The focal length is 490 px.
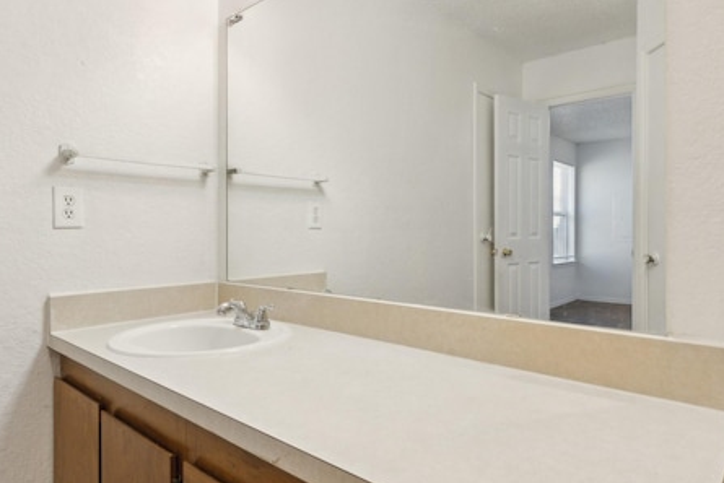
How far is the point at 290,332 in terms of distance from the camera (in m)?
1.30

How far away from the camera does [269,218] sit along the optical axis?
1.60m

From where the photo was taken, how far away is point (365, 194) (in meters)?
1.39

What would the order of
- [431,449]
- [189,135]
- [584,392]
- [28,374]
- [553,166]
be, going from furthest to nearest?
1. [189,135]
2. [28,374]
3. [553,166]
4. [584,392]
5. [431,449]

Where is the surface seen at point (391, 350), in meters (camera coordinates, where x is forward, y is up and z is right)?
(1.14, -0.25, 0.07)

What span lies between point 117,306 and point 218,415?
858mm

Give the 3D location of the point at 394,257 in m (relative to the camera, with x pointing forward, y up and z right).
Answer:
(1.29, -0.04, 0.08)

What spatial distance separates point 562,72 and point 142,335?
1.22m

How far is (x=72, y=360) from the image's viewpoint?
125 cm

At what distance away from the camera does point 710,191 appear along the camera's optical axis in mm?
796

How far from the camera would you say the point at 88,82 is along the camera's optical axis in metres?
1.38

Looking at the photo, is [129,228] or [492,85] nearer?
[492,85]

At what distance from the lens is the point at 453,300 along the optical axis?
114 centimetres

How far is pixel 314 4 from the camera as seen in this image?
147 cm

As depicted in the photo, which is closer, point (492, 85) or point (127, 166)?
point (492, 85)

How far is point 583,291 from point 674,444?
36 cm

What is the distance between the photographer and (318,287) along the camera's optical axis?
57.7 inches

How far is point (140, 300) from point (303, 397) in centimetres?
90

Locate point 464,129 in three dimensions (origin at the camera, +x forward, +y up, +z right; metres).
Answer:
(1.19, 0.27, 0.25)

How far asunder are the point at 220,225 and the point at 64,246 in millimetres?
498

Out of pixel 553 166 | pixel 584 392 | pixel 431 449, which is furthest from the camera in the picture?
pixel 553 166

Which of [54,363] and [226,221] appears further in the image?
[226,221]

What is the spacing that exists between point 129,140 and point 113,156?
0.07 metres
